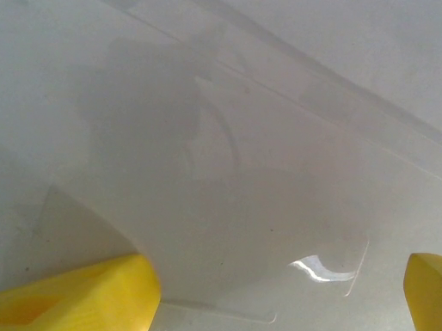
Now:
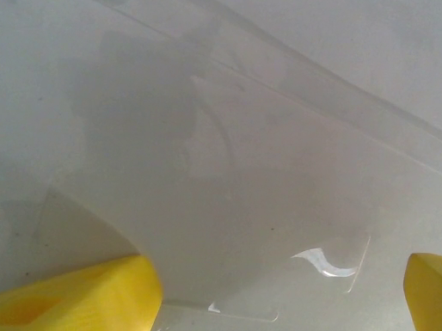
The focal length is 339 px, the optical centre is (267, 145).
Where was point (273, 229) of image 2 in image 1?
[272, 230]
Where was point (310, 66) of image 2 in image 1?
[312, 70]
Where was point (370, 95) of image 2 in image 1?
[370, 99]
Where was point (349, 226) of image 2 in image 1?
[348, 229]
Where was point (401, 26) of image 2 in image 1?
[401, 32]
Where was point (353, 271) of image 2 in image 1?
[352, 275]
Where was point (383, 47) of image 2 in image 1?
[383, 53]
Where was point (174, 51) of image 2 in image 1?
[179, 52]
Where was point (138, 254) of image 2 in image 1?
[138, 253]
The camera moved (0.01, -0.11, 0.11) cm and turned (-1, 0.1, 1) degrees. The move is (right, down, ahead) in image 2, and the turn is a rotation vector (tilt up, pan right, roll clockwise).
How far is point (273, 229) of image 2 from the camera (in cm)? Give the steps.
In image 1: (272, 230)
Lens distortion: small
Without the rotation = (272, 230) rotated by (1, -0.1, -1) degrees = (273, 224)
Shift in y = 224 - 229 = -5 px, too small to triangulate
Depth ≈ 9.8 cm
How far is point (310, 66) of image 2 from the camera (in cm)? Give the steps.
In image 1: (312, 70)
Lens distortion: small
Without the rotation = (312, 70) rotated by (1, -0.1, -1) degrees = (310, 63)
Shift in y = 63 - 66 = -3 px, too small to triangulate
Depth ≈ 9.4 cm
